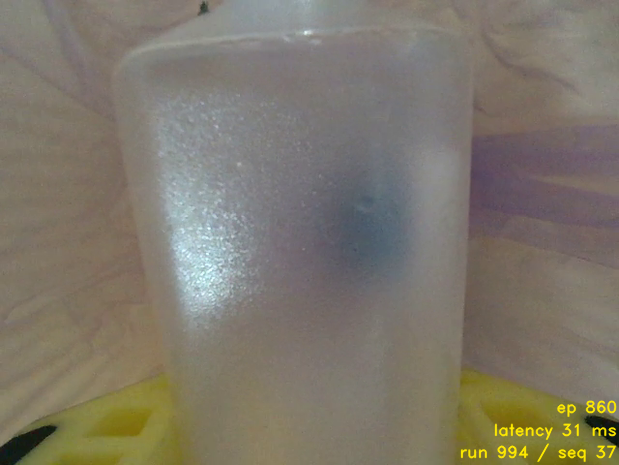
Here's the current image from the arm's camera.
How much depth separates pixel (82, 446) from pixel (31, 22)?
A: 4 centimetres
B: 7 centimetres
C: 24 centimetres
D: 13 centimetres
D
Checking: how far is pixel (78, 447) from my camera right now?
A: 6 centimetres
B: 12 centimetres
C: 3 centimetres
A
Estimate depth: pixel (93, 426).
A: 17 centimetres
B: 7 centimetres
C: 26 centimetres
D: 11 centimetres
B
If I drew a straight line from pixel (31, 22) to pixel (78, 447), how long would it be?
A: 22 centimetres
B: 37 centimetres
A
